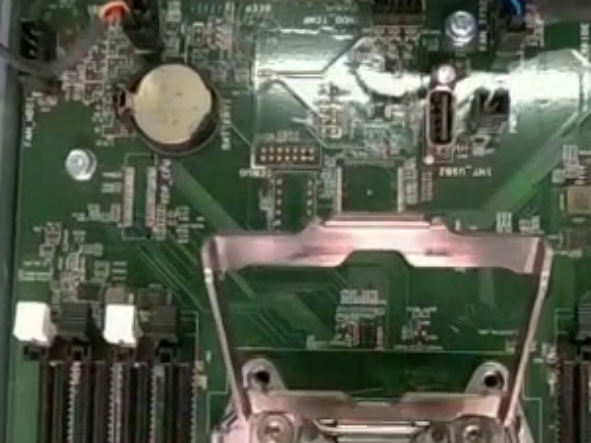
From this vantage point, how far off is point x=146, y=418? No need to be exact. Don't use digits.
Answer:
Nineteen centimetres.
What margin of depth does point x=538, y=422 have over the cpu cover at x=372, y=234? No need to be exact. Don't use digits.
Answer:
Five centimetres.
